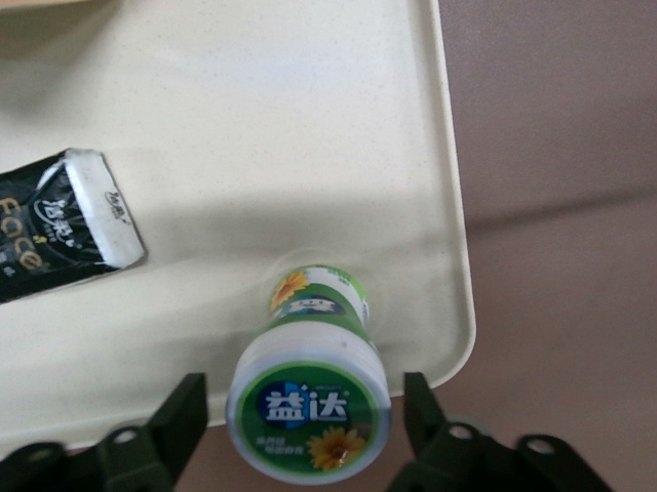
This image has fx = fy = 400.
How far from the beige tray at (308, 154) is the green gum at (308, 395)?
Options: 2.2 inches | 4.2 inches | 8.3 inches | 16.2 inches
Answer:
4.2 inches
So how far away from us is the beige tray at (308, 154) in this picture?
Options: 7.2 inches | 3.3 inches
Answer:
7.2 inches
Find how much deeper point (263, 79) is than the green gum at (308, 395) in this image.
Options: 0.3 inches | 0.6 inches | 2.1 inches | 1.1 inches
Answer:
2.1 inches
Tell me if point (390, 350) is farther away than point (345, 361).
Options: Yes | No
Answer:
Yes
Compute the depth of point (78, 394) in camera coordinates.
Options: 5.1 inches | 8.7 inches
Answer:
8.7 inches
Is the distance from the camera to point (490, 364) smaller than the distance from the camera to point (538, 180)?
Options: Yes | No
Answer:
No
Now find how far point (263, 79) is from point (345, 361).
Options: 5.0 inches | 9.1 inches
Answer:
5.0 inches
